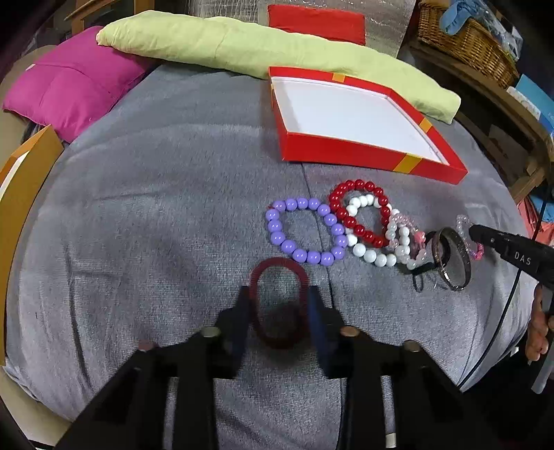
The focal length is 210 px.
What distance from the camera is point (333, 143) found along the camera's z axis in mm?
171

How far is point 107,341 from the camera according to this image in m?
0.098

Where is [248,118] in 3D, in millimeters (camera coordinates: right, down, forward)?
(-35, -146, 229)

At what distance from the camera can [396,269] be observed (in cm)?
14.5

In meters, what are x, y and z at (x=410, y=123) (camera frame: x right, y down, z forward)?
(0.247, -0.212, 0.293)

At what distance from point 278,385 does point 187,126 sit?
26.7cm

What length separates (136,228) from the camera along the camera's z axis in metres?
0.138

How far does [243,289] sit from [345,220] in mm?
86

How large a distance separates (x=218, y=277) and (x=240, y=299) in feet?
0.102

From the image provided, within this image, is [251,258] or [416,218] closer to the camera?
[251,258]

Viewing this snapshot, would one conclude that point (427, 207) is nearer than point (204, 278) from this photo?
No

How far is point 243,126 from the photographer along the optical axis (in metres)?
0.218

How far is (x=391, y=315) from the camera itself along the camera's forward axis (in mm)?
127

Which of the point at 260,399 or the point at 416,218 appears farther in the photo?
the point at 416,218

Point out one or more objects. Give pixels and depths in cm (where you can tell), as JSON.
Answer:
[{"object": "dark red bangle", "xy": [279, 301]}, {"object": "red box", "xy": [346, 152], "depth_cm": 18.1}]

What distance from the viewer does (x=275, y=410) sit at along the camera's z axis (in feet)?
0.314

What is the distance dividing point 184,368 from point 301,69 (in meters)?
0.440

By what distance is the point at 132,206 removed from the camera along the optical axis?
0.481ft
